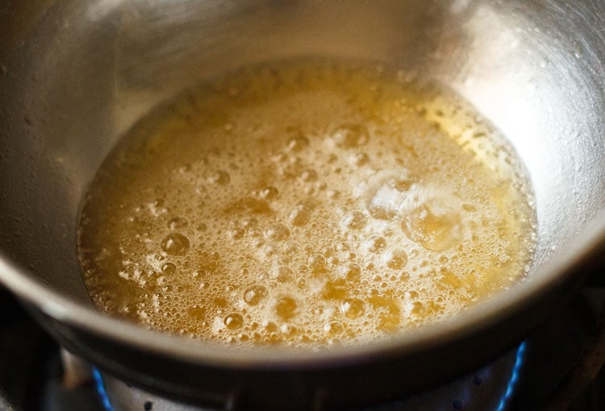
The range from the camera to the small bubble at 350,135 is 34.7 cm.
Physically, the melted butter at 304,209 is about 14.3 cm in length.
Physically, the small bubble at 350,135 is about 1.3 cm in length.
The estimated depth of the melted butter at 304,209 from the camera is 32.4 cm.
